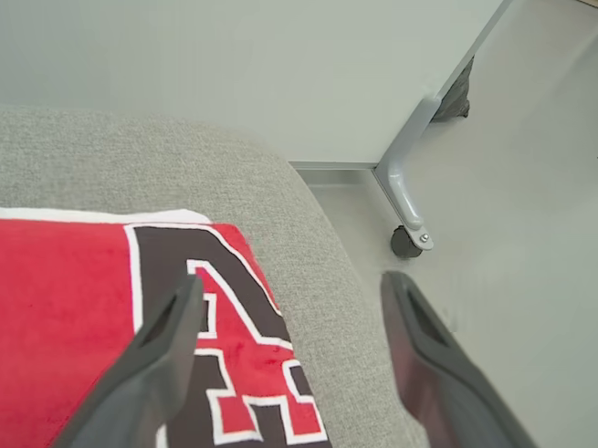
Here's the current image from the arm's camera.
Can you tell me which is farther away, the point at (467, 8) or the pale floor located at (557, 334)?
The pale floor located at (557, 334).
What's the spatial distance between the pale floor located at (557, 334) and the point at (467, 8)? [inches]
26.3 inches.
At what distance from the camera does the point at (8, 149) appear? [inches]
8.9 inches.
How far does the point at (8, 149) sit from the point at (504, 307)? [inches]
37.2 inches.
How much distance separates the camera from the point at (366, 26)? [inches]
25.3 inches.
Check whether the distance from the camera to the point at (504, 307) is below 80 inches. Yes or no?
Yes.
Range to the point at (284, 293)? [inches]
9.4 inches.
